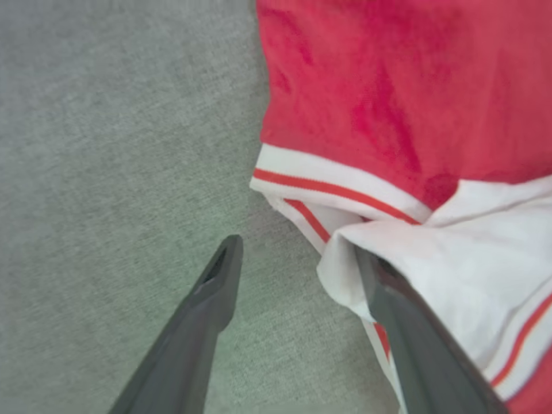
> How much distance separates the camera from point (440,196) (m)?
0.115m
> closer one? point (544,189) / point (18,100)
point (544,189)
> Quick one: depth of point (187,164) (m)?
0.135m
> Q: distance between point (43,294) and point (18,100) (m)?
0.094m
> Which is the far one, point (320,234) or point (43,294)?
point (43,294)
